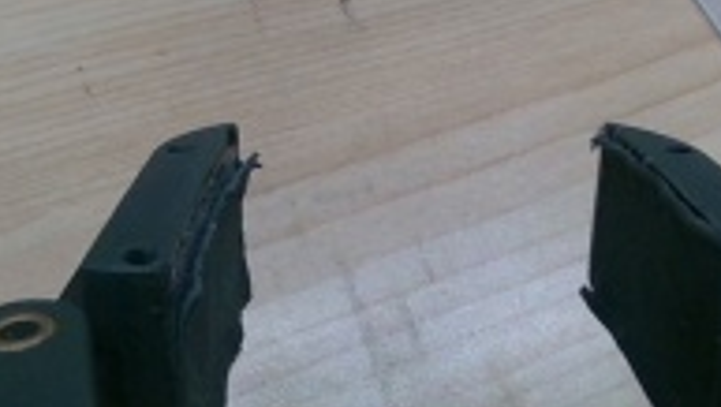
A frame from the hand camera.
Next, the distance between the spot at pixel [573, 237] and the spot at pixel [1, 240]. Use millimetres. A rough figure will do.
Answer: 118 mm
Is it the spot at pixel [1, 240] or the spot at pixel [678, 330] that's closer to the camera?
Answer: The spot at pixel [678, 330]
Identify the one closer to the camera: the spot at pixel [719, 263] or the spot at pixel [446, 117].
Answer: The spot at pixel [719, 263]
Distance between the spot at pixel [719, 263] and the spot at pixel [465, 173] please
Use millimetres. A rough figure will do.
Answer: 100 mm
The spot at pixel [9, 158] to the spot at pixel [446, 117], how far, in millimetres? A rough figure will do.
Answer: 96 mm
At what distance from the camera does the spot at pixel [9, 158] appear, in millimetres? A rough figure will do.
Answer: 172 mm
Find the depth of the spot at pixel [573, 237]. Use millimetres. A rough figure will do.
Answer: 171 mm
